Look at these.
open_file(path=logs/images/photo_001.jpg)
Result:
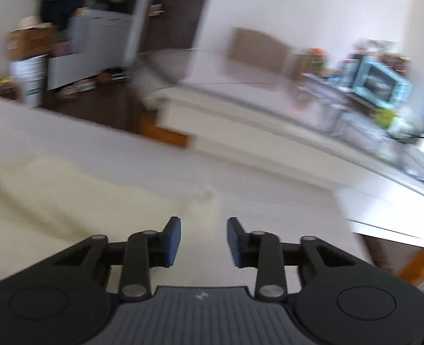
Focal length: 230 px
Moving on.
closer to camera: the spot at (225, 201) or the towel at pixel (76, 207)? The towel at pixel (76, 207), by the look of it.
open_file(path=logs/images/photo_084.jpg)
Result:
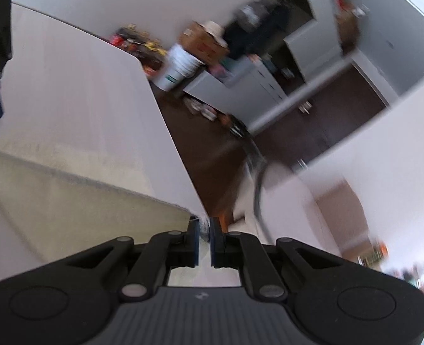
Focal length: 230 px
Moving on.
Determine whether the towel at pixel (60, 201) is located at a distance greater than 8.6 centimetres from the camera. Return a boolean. true
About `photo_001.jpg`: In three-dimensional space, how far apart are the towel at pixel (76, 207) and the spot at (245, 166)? Around 22.8 centimetres, point to point.
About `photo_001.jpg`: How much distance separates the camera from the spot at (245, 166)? 32.9 centimetres.
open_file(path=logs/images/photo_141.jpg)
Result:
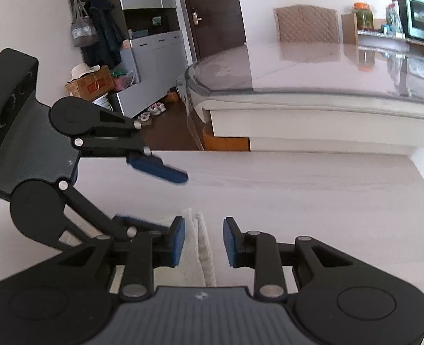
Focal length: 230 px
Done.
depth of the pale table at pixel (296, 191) It's roughly 23.5 centimetres from the lens.
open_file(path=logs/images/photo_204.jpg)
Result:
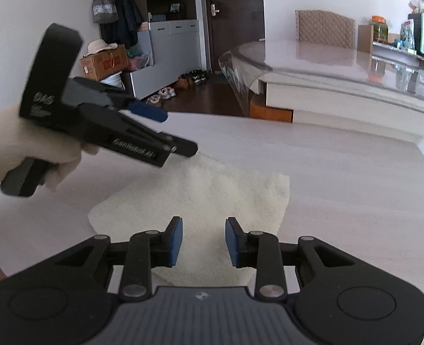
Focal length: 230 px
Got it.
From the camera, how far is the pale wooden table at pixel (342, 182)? I'd estimate 23.2 centimetres.
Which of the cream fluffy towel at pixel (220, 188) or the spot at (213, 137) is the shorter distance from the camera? The cream fluffy towel at pixel (220, 188).
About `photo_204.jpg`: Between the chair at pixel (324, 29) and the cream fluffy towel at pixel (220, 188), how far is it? It comes to 152.1 centimetres.
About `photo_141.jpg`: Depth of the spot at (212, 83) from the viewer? 31.5 centimetres.
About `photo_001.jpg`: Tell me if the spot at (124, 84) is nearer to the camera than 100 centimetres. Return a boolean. false
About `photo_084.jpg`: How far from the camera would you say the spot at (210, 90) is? It's 234.6 centimetres away.
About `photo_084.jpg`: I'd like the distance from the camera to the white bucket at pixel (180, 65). The depth is 192.0 centimetres.
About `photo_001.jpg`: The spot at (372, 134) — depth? Estimated at 38.9 centimetres.
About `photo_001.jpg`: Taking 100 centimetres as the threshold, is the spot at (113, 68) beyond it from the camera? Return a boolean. true
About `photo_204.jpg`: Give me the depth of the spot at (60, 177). 19.4 centimetres from the camera.
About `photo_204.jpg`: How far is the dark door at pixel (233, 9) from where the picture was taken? The dark door at pixel (233, 9) sits about 264.1 centimetres away.
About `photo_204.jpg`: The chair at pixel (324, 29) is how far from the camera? Close to 117.4 centimetres.
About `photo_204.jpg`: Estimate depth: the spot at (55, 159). Maybe 16.9 centimetres.
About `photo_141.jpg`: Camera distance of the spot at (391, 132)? 22.2 centimetres, roughly.
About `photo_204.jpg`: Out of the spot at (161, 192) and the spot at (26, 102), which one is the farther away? The spot at (161, 192) is the more distant one.
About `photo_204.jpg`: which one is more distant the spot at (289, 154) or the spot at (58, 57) I'd go with the spot at (289, 154).
